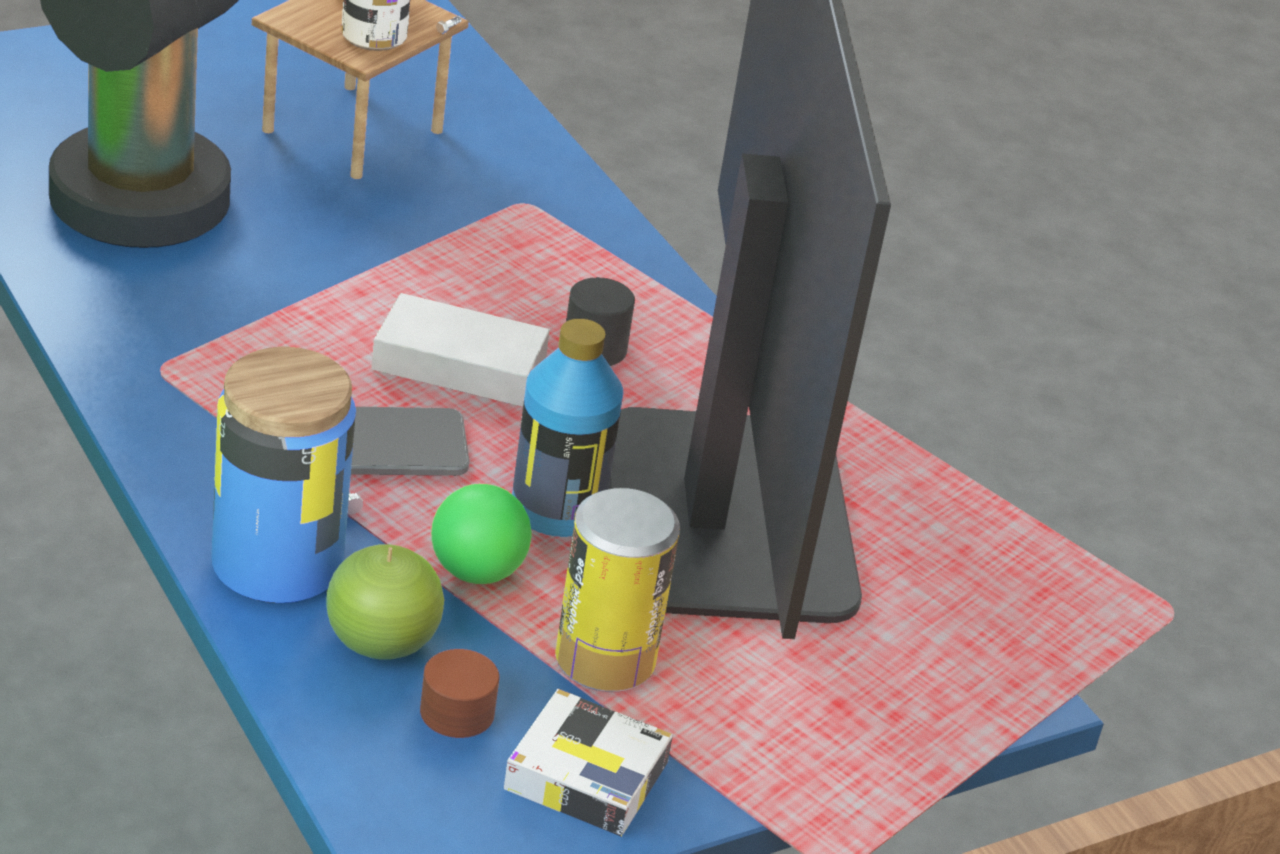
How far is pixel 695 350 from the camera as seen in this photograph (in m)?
2.004

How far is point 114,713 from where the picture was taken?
105.51 inches

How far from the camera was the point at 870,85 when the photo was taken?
12.930ft

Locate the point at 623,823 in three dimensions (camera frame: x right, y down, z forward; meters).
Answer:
(-0.010, 0.239, 1.580)

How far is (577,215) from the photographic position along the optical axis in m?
2.138

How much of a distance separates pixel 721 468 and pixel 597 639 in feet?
0.613

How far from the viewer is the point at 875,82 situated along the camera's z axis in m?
3.951

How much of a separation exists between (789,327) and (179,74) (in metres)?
0.595

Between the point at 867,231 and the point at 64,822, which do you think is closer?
the point at 867,231

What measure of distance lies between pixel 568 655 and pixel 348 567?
15.2 cm

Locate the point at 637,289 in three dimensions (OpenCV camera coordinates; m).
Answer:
(-0.002, -0.108, 2.060)

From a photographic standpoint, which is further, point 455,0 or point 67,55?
point 455,0

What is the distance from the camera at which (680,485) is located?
1852 mm

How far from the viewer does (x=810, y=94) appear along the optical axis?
5.296 feet

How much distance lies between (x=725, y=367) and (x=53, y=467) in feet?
4.735

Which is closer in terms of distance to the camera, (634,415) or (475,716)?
(475,716)

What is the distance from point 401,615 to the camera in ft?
5.395
